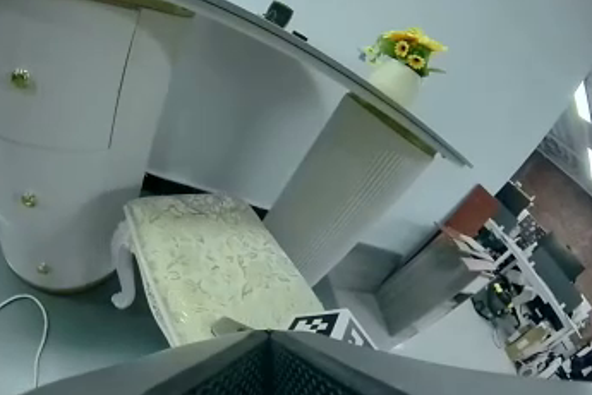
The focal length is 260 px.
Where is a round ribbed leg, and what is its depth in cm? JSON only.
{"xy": [364, 162], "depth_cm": 56.6}
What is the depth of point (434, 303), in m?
1.301
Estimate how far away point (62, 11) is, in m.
0.207
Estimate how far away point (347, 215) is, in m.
0.639
